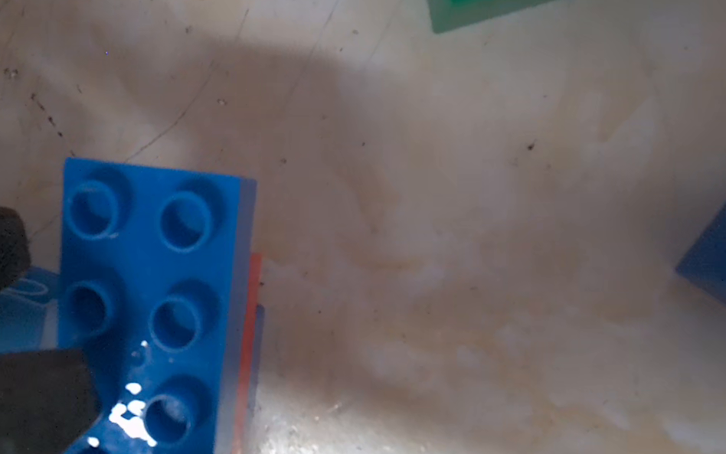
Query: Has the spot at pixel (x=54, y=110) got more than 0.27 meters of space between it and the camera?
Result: nope
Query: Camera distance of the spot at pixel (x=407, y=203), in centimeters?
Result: approx. 14.7 centimeters
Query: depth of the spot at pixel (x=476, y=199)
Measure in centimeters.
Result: approx. 14.8 centimeters
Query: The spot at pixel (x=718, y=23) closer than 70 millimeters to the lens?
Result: nope
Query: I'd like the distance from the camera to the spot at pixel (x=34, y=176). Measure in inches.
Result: approx. 5.4 inches
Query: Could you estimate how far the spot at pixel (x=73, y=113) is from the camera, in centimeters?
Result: approx. 13.9 centimeters
